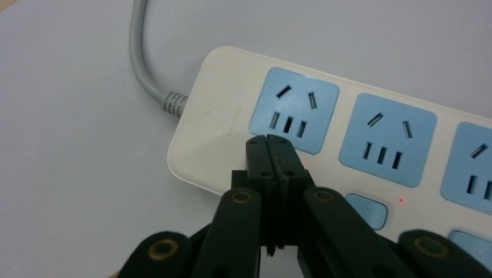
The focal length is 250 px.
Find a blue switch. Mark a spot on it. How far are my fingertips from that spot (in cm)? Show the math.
Where the fingertips would meet: pixel (267, 155), depth ≈ 11.4 cm
Blue switch: pixel (371, 210), depth ≈ 10.5 cm
Ahead = object depth - fingertip depth = 10.5 - 11.4 = -0.9 cm
Right of the fingertips ≈ 4.3 cm
Down from the fingertips ≈ 2.2 cm
Total distance = √(ahead² + right² + down²) = √((-0.9)² + 4.3² + 2.2²) = 4.9 cm
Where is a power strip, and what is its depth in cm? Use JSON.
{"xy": [393, 148], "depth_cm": 10.8}
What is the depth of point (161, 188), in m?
0.149
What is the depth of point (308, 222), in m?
0.069
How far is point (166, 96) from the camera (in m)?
0.136
